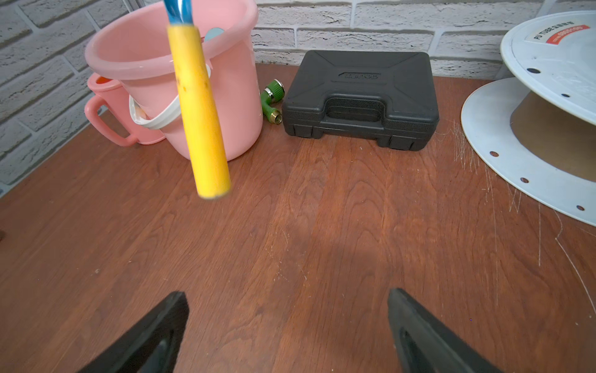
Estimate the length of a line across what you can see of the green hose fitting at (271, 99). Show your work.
Real span ≈ 9.2 cm
Opposite edges: (269, 122), (274, 79)
Span in the image = √((274 - 269)² + (122 - 79)²) = 43 px
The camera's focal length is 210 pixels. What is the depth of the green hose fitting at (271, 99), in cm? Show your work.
Distance = focal length × real span / span in the image = 210 × 9.2 / 43 = 44.9 cm
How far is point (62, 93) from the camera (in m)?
0.51
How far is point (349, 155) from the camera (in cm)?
34.7
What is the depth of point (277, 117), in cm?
40.7
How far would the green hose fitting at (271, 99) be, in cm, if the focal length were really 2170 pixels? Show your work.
Distance = focal length × real span / span in the image = 2170 × 9.2 / 43 = 464.3 cm
